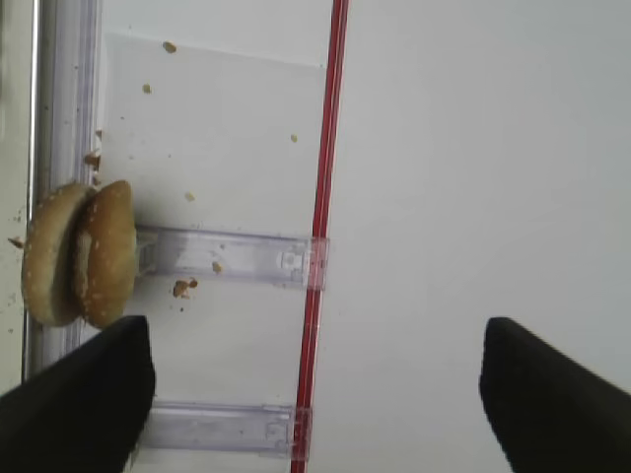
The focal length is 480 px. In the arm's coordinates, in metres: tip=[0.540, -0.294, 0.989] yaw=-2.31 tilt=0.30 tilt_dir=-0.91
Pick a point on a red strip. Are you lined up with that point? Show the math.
Red strip: pixel (322, 221)
Where the gripper would land: (298, 242)
Gap right in the picture ≈ 0.017 m
Gap up in the picture ≈ 0.015 m
Picture right, in the arm's axes = (cos(yaw), sin(yaw)) = (cos(-2.31), sin(-2.31)) = (-0.674, -0.739)
Picture up, in the arm's axes = (-sin(yaw), cos(yaw)) = (0.739, -0.674)
Move = gap right · picture right + gap up · picture up = 0.017 · (-0.674, -0.739) + 0.015 · (0.739, -0.674) = (0.000, -0.023) m
Goal = tip + move = (0.540, -0.294) + (0.000, -0.023) = (0.540, -0.317) m
Length of the move = √(0.000² + (-0.023)²) = 0.023 m
Lined up (within 0.02 m)? 0.023 ≥ 0.02, so no
